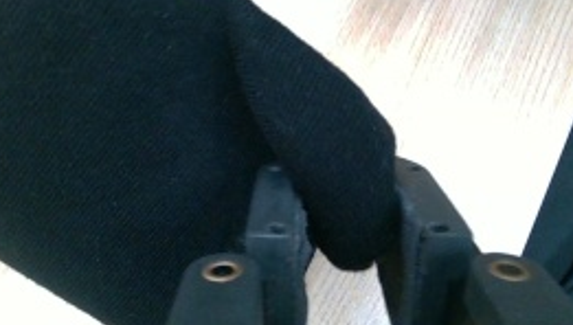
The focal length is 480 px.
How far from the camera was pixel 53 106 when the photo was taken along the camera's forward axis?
87mm

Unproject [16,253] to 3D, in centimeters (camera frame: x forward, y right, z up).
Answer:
(9.2, -5.3, -1.8)

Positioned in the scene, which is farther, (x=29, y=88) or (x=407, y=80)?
(x=407, y=80)

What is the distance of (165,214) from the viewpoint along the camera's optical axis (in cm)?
9.1

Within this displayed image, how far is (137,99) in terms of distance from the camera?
8.9 cm

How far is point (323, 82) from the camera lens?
8.8 cm

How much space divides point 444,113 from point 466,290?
0.270 feet

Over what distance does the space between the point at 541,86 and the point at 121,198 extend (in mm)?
129

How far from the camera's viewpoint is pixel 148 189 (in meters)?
0.091

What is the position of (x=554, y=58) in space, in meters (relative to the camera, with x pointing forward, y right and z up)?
(0.151, 0.086, 0.033)

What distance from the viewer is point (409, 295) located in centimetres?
7.9

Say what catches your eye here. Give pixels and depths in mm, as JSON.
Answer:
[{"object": "black cloth", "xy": [97, 126], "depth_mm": 88}]

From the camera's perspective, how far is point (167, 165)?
91 millimetres

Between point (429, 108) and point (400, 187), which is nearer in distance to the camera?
point (400, 187)

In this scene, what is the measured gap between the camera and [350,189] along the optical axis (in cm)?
8.7

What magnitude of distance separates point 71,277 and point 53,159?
0.077 feet
